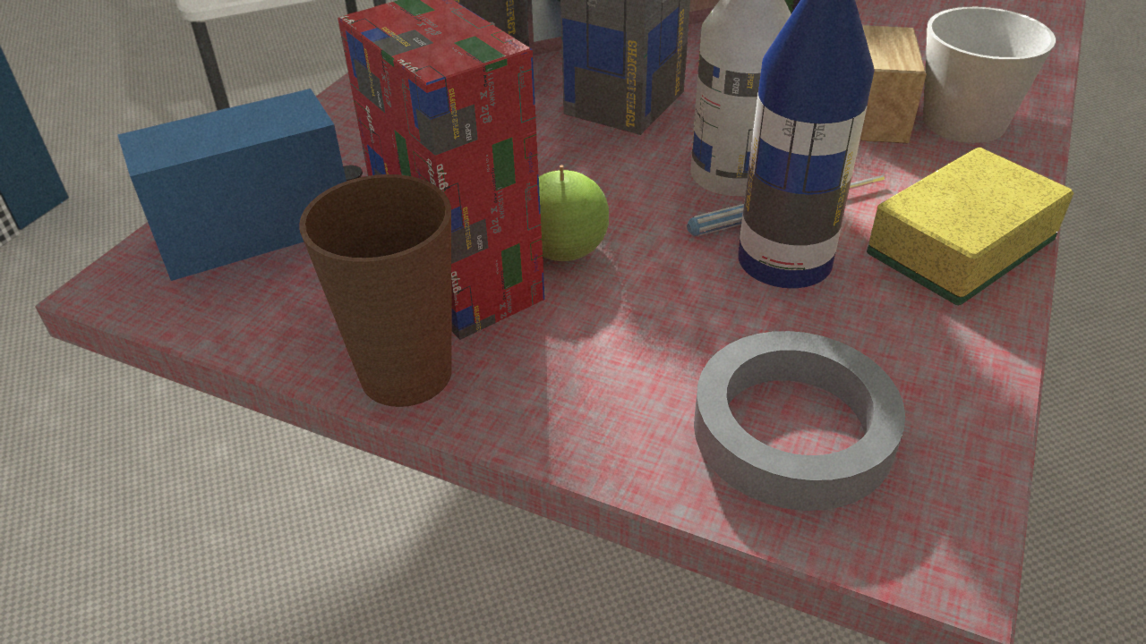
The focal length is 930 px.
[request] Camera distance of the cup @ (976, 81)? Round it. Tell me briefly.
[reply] About 68cm from the camera.
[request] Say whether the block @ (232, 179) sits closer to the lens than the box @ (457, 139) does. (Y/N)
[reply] N
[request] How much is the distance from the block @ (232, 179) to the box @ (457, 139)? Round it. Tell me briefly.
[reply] About 19cm, straight-line.
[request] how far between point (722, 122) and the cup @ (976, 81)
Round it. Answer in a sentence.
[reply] They're about 20cm apart.
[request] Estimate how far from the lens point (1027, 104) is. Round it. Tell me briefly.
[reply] Around 77cm.
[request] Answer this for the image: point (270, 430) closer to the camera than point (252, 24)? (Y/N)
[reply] Y
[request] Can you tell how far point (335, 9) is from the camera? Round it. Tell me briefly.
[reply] 300cm, roughly.
